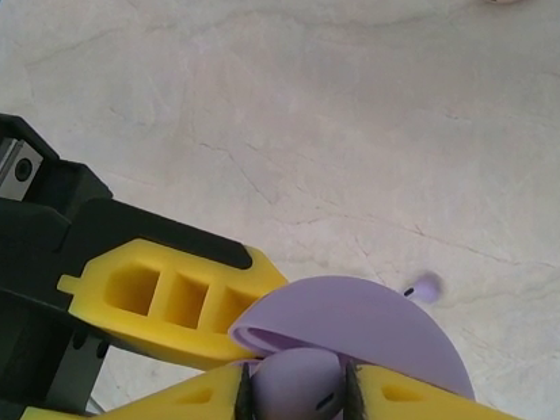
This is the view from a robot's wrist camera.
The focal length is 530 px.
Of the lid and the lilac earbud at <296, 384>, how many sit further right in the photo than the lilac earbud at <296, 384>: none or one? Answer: one
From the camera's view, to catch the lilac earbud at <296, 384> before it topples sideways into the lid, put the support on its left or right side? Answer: right
